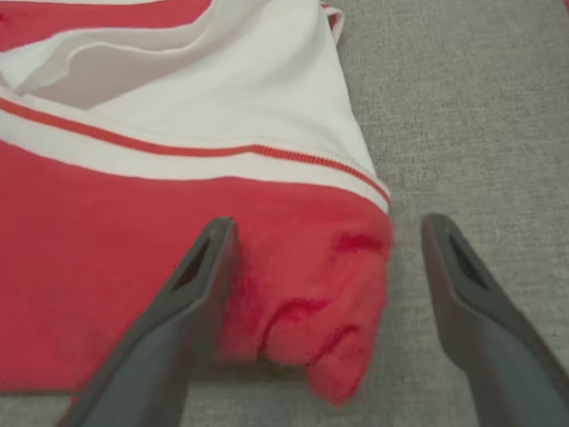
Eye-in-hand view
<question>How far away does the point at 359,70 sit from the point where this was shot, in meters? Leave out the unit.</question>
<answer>0.175</answer>
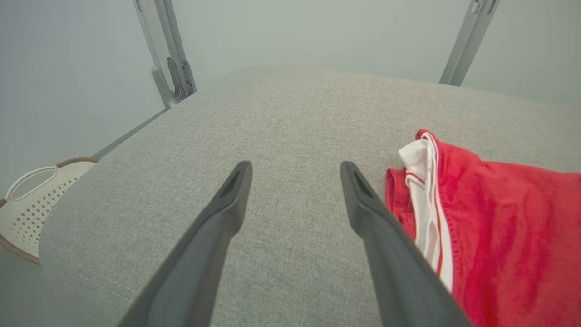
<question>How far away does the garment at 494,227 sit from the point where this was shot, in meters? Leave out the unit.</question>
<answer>0.152</answer>
